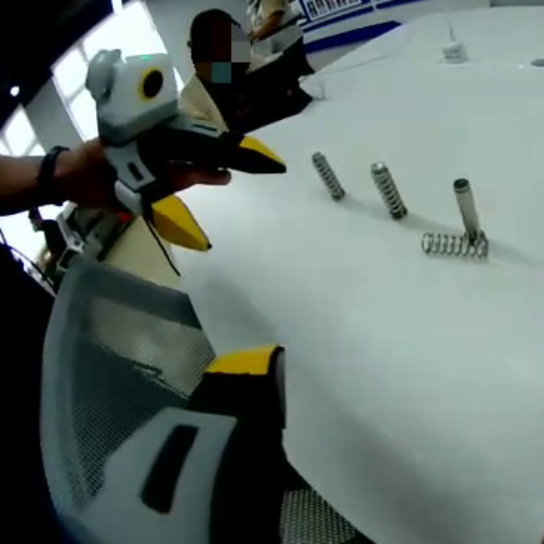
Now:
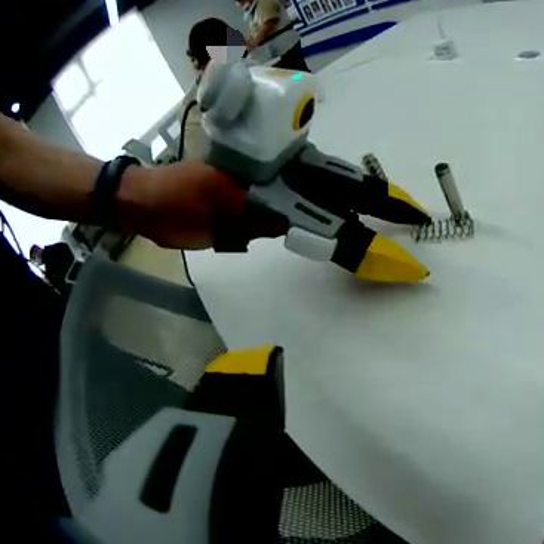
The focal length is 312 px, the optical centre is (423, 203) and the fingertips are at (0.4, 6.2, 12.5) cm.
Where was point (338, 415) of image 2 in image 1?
[337, 415]
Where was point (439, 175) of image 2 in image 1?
[458, 191]
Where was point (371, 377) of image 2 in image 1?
[373, 379]
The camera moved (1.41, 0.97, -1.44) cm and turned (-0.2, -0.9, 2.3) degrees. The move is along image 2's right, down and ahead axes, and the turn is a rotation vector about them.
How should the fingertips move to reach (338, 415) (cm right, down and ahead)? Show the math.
Match in image 1: (337, 415)
Lens distortion: too large to triangulate
Estimated depth ≈ 16.8 cm
Right of the camera ≈ -5.7 cm
Down from the camera ≈ 14.2 cm
Offset = (right, down, depth) − fingertips = (-5.7, 14.2, 16.8) − (0.4, 6.2, 12.5) = (-6.1, 8.0, 4.3) cm
Between the fingers? no
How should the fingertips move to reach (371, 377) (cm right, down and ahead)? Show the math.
Match in image 1: (373, 379)
Lens distortion: too large to triangulate
Estimated depth ≈ 18.4 cm
Right of the camera ≈ -3.5 cm
Down from the camera ≈ 11.7 cm
Offset = (right, down, depth) − fingertips = (-3.5, 11.7, 18.4) − (0.4, 6.2, 12.5) = (-3.9, 5.5, 5.9) cm
Between the fingers? no
